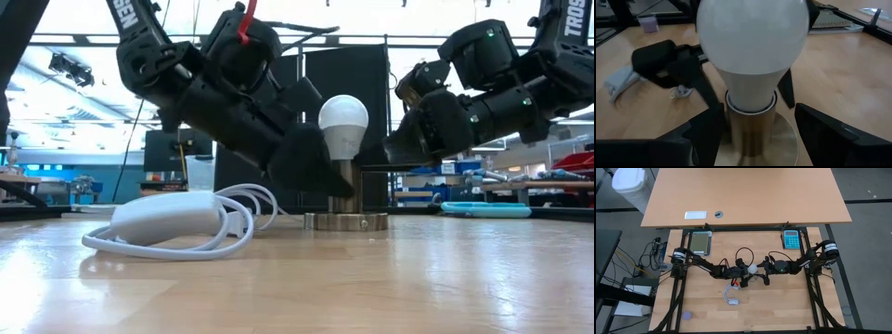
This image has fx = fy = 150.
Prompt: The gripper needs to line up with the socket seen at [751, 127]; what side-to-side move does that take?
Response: 0.006 m to the left

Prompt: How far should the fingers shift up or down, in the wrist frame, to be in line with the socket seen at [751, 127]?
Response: 0.018 m down

